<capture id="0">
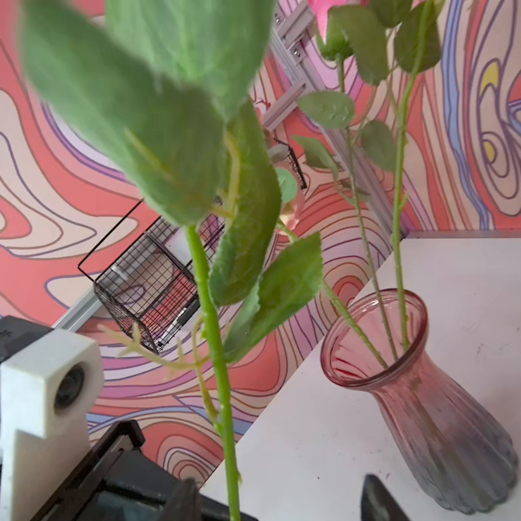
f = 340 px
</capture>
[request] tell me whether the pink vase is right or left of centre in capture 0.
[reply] Right
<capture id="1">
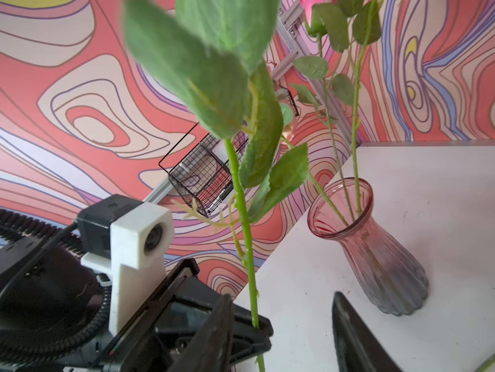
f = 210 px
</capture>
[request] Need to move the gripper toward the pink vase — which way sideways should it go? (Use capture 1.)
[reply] Right
